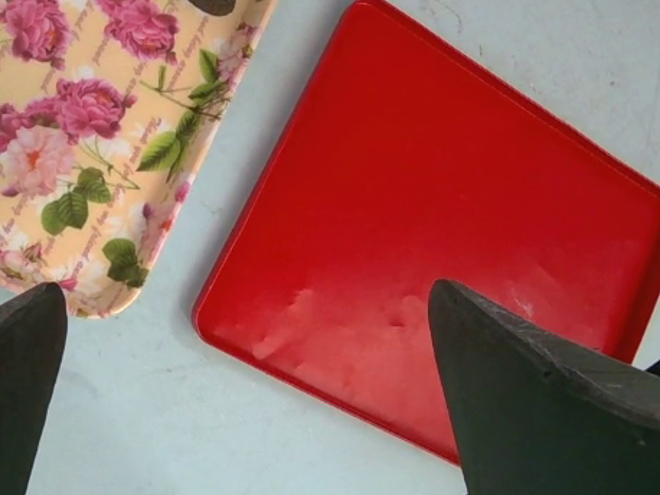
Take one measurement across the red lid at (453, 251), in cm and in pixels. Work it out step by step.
Physical size ≈ 20.3 cm
Endpoints: (367, 420), (531, 101)
Size in pixels = √((531 - 367)² + (420 - 101)²) = 359 px
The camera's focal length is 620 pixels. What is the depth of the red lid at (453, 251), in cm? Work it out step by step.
Distance = focal length × physical size / size in pixels = 620 × 20.3 / 359 = 35.1 cm
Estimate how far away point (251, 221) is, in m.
0.315
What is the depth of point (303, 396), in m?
0.321
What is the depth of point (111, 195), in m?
0.297
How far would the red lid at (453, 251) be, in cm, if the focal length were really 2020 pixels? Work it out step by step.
Distance = focal length × physical size / size in pixels = 2020 × 20.3 / 359 = 114.2 cm
